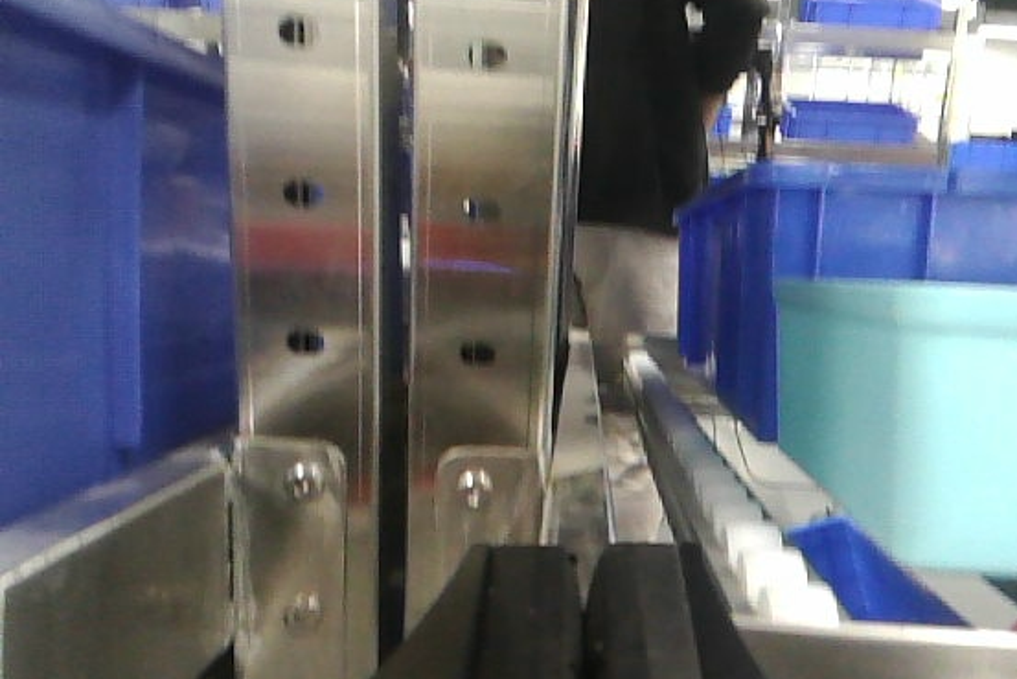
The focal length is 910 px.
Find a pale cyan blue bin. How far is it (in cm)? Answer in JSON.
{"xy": [990, 425], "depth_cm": 35.3}
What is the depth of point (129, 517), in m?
0.27
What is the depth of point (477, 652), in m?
0.09
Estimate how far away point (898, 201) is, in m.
0.54
